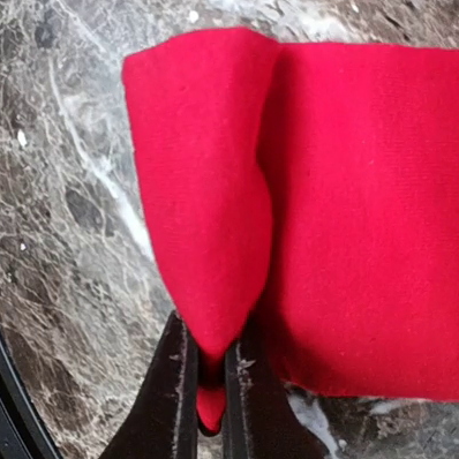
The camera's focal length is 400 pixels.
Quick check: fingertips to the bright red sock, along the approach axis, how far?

1.2 centimeters.

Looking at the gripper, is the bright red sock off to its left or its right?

Right.

